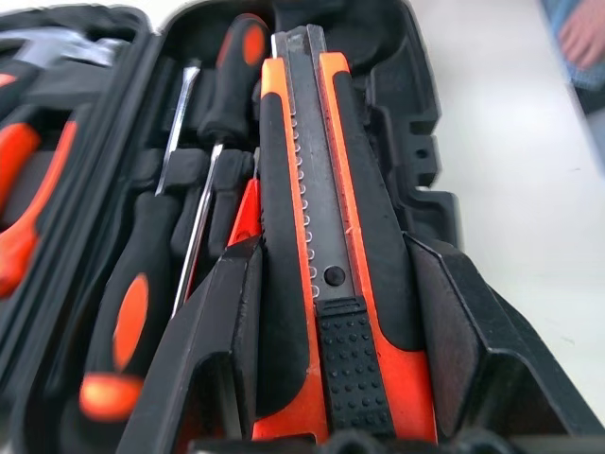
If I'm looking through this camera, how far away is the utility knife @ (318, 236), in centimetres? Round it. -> Approx. 10 centimetres.
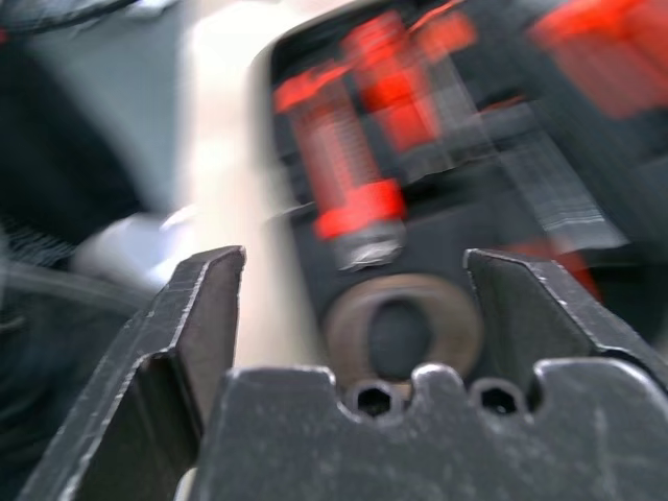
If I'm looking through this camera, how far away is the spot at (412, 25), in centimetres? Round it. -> Approx. 26 centimetres.
